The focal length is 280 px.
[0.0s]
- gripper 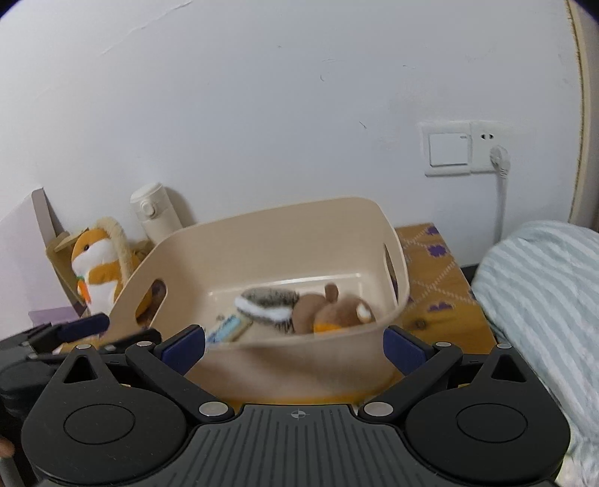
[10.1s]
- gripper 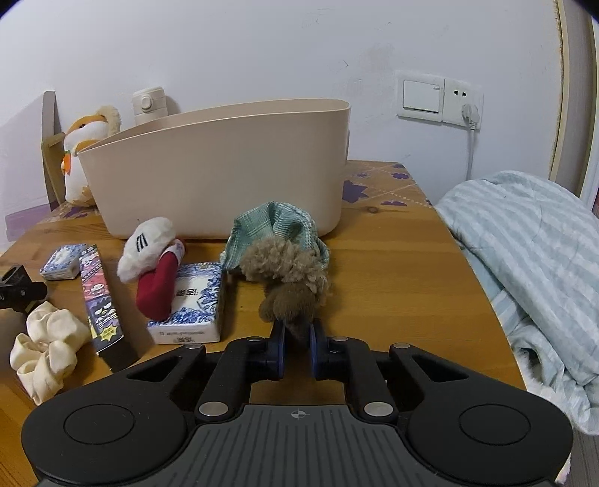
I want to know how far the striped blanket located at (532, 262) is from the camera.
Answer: 216 mm.
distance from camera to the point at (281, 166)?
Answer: 205 mm.
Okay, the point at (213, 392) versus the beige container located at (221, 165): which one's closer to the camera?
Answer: The point at (213, 392).
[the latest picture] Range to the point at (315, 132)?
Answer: 189 mm.
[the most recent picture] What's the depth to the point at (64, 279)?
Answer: 230 mm.
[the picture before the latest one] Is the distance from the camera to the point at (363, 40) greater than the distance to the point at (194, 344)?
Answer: Yes.
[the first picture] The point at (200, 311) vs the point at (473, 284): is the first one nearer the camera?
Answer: No.
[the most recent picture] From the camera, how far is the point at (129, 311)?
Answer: 192 mm.
